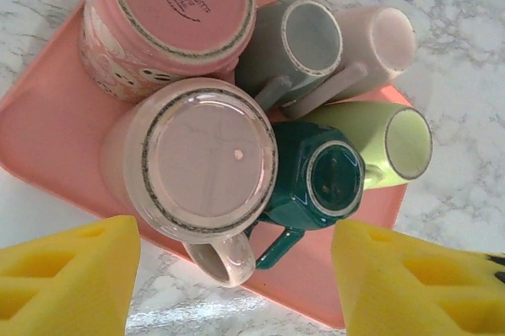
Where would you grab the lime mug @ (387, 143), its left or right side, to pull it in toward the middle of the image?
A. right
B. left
B. left
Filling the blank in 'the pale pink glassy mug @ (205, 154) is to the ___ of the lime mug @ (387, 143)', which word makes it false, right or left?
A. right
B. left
A. right
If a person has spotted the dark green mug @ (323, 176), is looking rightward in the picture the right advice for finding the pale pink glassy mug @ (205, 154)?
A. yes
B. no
B. no
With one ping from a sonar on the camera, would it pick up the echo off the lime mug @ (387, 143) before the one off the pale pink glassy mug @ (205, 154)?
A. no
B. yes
A. no
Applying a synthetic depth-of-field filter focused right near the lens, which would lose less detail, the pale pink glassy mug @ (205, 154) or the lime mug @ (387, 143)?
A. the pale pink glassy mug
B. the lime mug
A. the pale pink glassy mug
